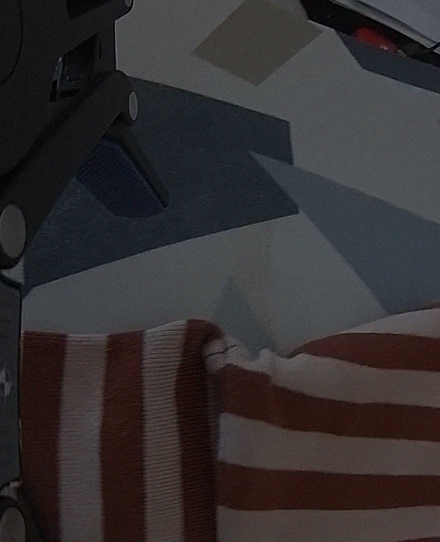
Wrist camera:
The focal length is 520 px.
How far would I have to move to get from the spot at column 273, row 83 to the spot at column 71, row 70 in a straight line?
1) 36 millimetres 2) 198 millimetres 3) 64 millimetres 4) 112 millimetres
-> 2
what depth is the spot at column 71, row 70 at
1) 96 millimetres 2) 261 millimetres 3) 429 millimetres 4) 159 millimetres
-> 1
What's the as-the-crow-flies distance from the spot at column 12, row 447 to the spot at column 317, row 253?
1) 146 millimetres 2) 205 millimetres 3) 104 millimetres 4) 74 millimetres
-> 2
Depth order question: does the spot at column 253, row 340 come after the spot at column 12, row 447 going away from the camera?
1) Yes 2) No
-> 1
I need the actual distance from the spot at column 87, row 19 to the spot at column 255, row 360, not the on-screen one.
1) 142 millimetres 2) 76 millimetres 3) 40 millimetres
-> 1
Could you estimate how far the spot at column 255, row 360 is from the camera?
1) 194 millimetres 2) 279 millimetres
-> 1
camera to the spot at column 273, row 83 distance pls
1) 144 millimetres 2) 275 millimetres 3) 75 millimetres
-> 2
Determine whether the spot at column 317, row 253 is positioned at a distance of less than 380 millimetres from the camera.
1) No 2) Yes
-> 2
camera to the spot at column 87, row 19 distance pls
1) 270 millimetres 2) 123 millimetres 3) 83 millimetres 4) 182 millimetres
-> 3
